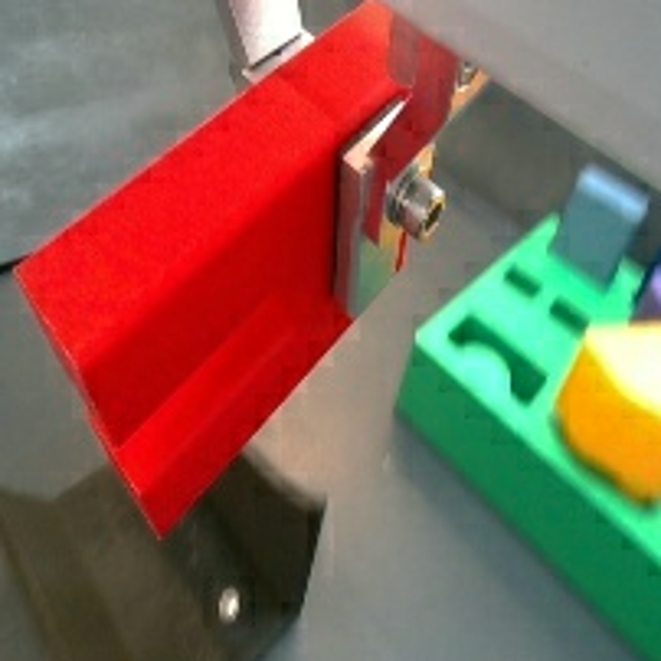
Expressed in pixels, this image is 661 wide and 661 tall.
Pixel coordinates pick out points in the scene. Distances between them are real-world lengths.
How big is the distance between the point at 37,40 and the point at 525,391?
42.8cm

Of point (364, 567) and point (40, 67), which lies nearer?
point (364, 567)

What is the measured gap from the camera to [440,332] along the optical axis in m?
0.348

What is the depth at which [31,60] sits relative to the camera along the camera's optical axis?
15.52 inches

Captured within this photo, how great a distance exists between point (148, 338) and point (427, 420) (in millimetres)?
273

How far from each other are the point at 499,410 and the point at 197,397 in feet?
0.750

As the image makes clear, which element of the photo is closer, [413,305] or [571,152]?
[413,305]

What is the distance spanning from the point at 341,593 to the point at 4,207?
321 mm

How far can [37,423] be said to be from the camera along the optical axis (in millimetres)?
298

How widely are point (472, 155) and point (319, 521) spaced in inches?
17.89

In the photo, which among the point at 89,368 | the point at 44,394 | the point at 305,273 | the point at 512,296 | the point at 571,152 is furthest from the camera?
the point at 571,152

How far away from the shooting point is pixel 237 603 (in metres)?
0.249

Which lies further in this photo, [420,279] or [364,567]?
[420,279]

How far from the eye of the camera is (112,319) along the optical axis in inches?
3.80

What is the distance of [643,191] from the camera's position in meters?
0.496

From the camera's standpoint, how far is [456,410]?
1.092ft

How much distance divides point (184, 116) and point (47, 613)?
365 millimetres

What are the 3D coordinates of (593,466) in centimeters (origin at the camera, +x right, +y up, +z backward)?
(15.1, -5.9, -30.0)

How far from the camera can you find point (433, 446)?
35.3 cm

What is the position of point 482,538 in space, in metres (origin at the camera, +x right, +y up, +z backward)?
(0.093, -0.096, -0.318)

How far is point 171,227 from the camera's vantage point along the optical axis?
0.108 meters

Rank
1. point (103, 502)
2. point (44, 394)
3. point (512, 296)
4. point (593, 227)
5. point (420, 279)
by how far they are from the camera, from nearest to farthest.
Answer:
1. point (103, 502)
2. point (44, 394)
3. point (512, 296)
4. point (593, 227)
5. point (420, 279)

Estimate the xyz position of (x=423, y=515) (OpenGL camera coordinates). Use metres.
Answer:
(0.057, -0.086, -0.319)
